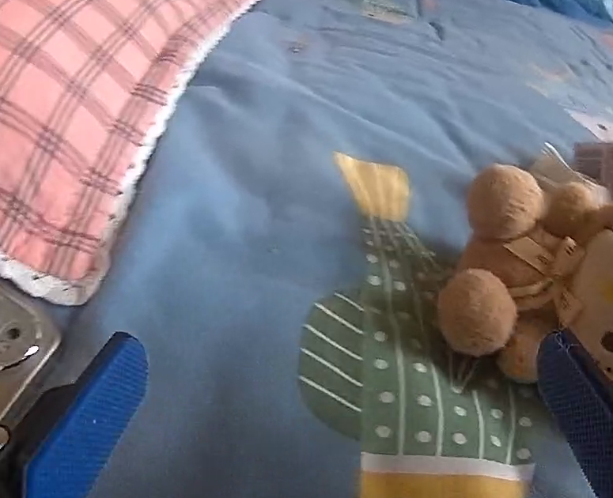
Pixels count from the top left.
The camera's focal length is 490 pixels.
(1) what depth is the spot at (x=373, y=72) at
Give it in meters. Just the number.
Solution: 0.411
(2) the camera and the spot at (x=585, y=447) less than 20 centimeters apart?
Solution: yes
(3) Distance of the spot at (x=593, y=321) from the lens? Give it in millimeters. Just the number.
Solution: 157
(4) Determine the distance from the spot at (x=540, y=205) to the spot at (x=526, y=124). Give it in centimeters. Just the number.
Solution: 22.6
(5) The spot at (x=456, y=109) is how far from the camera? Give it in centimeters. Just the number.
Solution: 37.4
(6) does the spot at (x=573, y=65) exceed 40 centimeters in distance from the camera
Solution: yes
